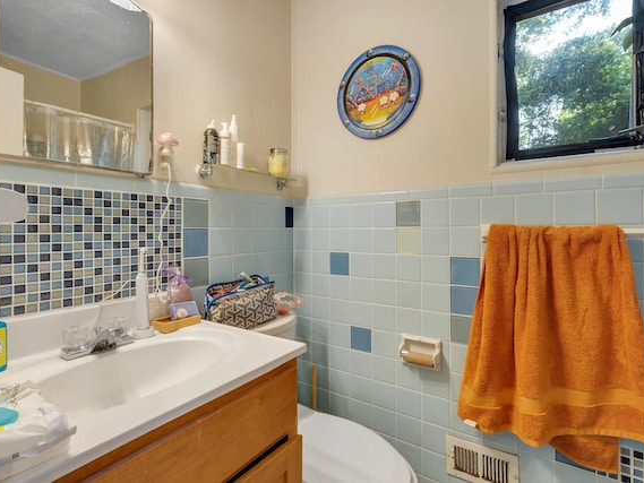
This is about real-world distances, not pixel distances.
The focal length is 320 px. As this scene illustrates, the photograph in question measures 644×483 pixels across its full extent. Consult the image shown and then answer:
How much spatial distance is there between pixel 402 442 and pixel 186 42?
1681mm

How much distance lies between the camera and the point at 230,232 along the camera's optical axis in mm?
1272

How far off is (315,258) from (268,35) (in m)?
1.04

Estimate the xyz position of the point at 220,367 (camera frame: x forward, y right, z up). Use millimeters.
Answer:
(682, -213, -264)

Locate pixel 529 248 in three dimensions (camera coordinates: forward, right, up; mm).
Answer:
(948, 625, -20)

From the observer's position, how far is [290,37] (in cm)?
158

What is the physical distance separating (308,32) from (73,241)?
1.34 meters

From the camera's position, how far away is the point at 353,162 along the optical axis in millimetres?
1386

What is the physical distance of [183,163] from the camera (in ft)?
3.68

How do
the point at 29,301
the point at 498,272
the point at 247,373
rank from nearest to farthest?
the point at 247,373, the point at 29,301, the point at 498,272

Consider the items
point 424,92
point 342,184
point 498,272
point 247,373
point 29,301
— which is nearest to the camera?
point 247,373

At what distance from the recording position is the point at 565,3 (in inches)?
41.8

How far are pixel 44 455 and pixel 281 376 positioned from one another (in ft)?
1.41

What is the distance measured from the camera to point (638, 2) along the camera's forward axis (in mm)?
943

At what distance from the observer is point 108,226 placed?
92 centimetres

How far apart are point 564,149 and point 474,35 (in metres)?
0.50

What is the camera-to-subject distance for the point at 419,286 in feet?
3.97

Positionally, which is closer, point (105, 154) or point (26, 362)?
point (26, 362)

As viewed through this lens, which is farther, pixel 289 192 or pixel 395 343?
pixel 289 192

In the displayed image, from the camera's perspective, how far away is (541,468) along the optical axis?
1.00m

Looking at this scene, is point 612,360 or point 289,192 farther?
point 289,192

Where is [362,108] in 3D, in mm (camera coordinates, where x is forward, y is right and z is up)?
(1359, 176, 568)

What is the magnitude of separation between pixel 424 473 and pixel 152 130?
1537 mm
